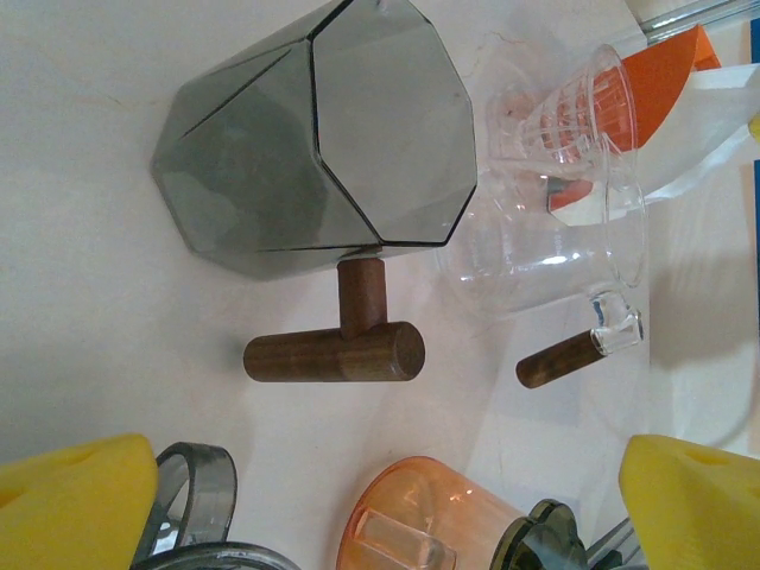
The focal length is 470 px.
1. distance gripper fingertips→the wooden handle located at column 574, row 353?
24.7 cm away.
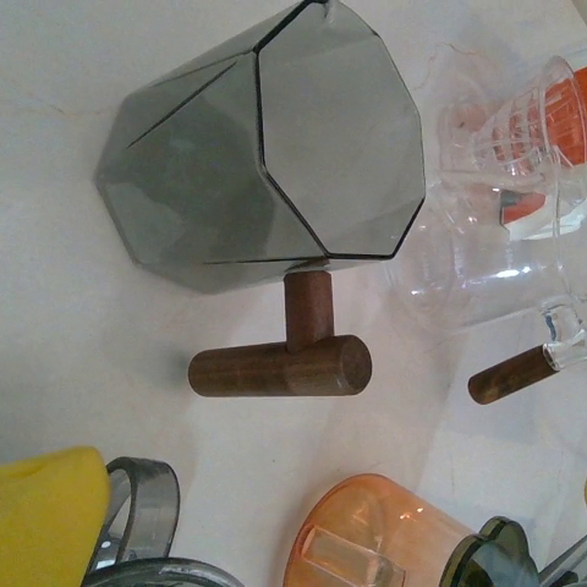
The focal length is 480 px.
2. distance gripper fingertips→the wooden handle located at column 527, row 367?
24.7 cm away.
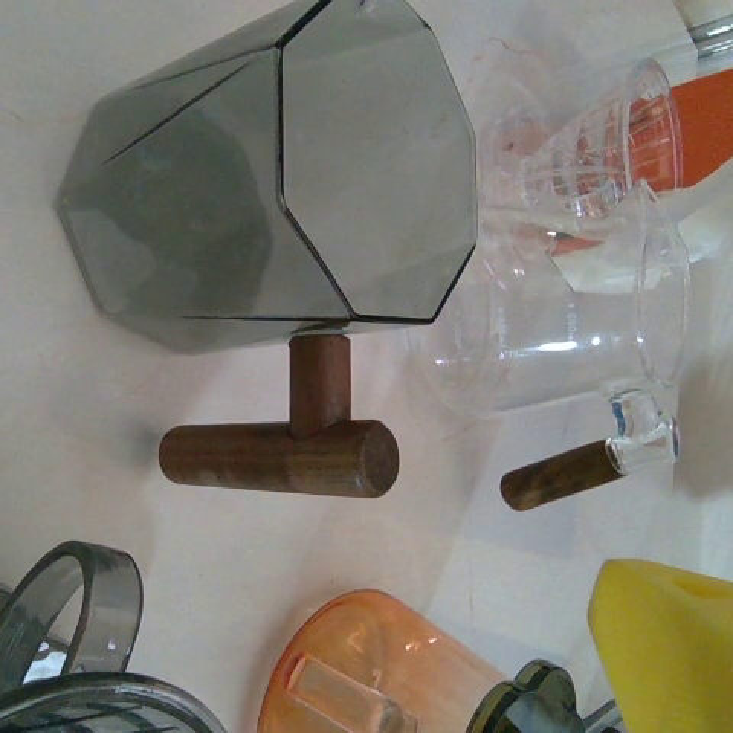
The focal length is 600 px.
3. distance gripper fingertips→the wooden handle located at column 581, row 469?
25.2 cm away.
